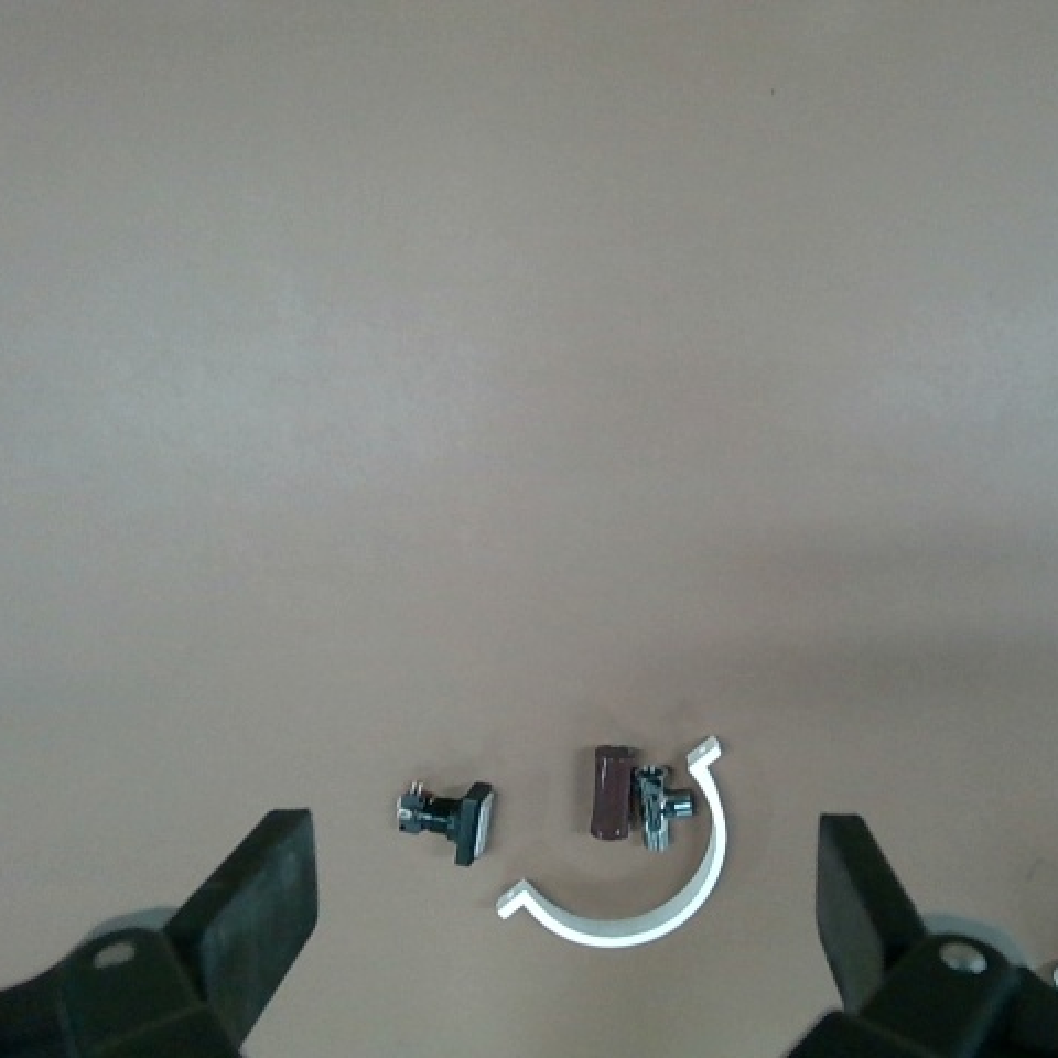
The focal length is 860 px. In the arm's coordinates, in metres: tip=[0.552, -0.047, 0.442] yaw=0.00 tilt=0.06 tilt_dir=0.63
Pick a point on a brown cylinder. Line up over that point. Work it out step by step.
Brown cylinder: pixel (616, 761)
Where the gripper would land: (577, 592)
Error right in the picture ≈ 0.025 m
Error up in the picture ≈ -0.117 m
Picture right, in the arm's axes = (cos(yaw), sin(yaw)) = (cos(0.00), sin(0.00)) = (1.000, 0.000)
Picture up, in the arm's axes = (-sin(yaw), cos(yaw)) = (0.000, 1.000)
Move = error right · picture right + error up · picture up = 0.025 · (1.000, 0.000) + (-0.117) · (0.000, 1.000) = (0.025, -0.117) m
Target = tip + move = (0.552, -0.047) + (0.025, -0.117) = (0.577, -0.164) m
Distance to move = √(0.025² + (-0.117)²) = 0.120 m
Lined up to begin with (within 0.02 m)? 0.120 ≥ 0.02, so no
